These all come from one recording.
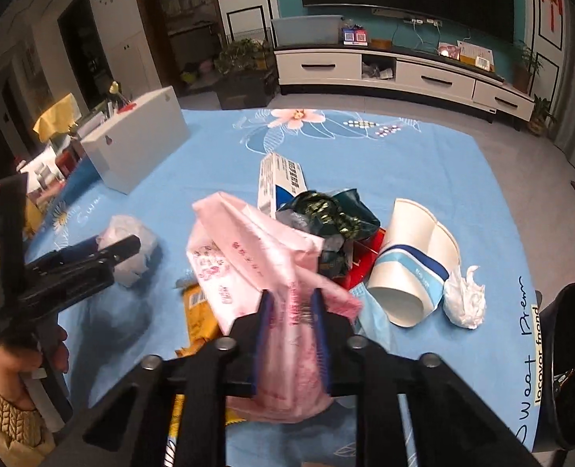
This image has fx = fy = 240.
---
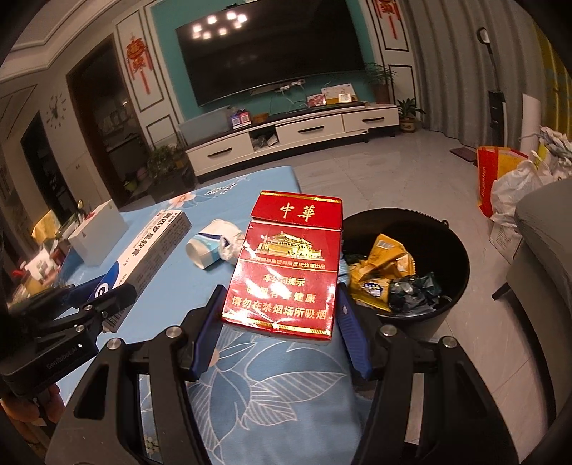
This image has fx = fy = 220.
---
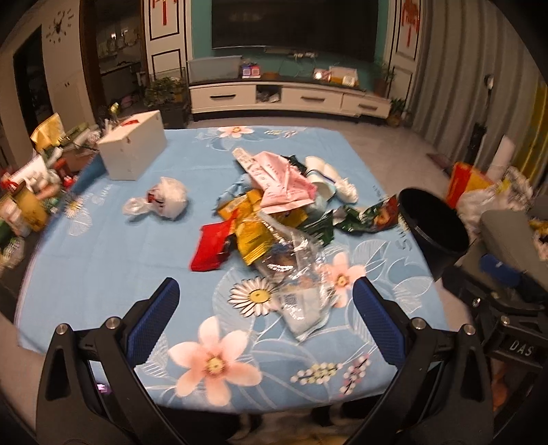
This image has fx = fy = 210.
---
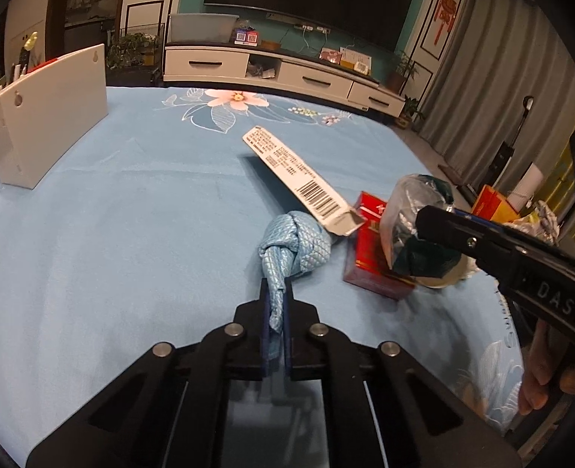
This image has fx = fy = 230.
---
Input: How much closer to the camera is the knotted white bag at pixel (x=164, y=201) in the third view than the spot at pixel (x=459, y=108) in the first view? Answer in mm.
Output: 953 millimetres
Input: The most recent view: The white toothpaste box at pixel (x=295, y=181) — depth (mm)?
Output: 162 millimetres
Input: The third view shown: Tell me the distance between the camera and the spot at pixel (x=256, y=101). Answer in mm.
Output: 1745 millimetres
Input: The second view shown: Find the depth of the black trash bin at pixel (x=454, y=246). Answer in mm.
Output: 255 millimetres
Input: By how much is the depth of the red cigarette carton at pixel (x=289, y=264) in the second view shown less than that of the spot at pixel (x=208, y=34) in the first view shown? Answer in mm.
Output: 2391 millimetres
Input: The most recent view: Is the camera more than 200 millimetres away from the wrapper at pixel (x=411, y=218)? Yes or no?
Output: no
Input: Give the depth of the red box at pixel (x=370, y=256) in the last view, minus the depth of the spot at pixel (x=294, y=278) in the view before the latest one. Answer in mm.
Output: -80 millimetres
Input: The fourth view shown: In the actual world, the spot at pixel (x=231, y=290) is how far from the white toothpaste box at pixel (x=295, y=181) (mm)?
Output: 87 millimetres
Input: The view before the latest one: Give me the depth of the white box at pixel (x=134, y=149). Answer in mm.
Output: 417 millimetres
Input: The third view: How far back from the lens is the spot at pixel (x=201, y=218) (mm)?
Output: 366 millimetres
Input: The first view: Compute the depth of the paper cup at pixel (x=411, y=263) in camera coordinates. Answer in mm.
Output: 158 millimetres
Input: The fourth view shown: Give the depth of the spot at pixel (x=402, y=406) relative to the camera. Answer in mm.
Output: 43 millimetres
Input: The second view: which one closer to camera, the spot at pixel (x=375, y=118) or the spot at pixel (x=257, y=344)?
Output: the spot at pixel (x=257, y=344)
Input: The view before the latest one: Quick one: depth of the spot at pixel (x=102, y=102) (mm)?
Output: 1887 millimetres
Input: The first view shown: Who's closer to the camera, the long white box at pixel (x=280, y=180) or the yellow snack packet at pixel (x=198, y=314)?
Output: the yellow snack packet
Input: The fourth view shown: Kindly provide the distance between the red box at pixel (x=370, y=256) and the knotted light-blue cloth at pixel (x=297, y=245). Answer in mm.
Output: 60 millimetres
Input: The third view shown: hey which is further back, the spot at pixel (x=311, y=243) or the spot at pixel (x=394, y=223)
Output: the spot at pixel (x=394, y=223)
